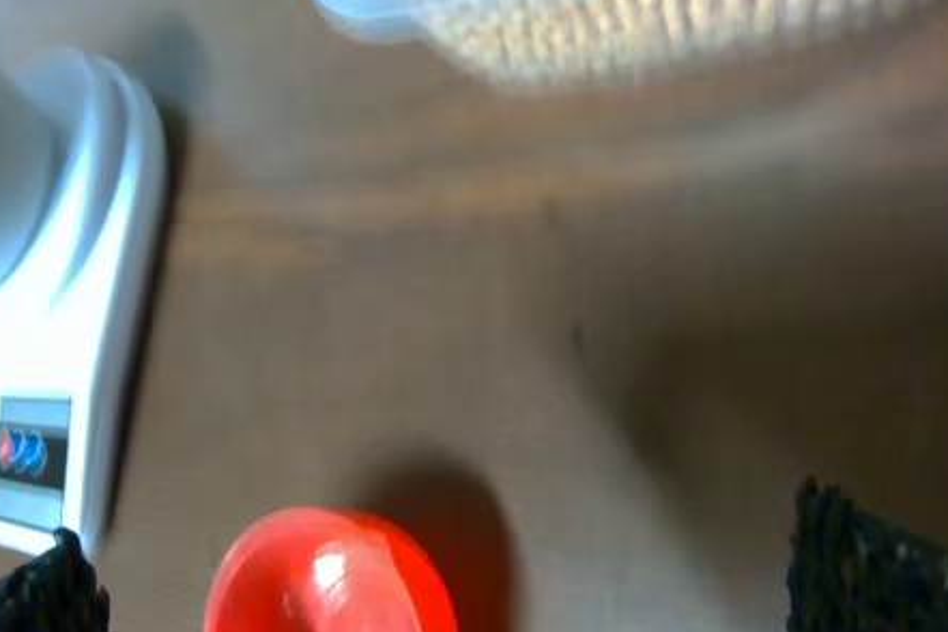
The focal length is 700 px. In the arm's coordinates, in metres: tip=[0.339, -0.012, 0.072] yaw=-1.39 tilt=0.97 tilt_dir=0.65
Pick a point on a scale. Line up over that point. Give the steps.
Scale: pixel (24, 388)
Going straight down, the gripper lands at: (618, 605)
Error right in the picture ~ -0.238 m
Error up in the picture ~ 0.085 m
Picture right, in the arm's axes = (cos(yaw), sin(yaw)) = (cos(-1.39), sin(-1.39)) = (0.180, -0.984)
Picture up, in the arm's axes = (-sin(yaw), cos(yaw)) = (0.984, 0.180)
Move = error right * picture right + error up * picture up = -0.238 * (0.180, -0.984) + 0.085 * (0.984, 0.180) = (0.041, 0.249) m
Goal = tip + move = (0.339, -0.012) + (0.041, 0.249) = (0.380, 0.237) m
Length of the move = sqrt(0.041**2 + 0.249**2) = 0.252 m
Already lined up (within 0.02 m)? 0.252 >= 0.02, so no
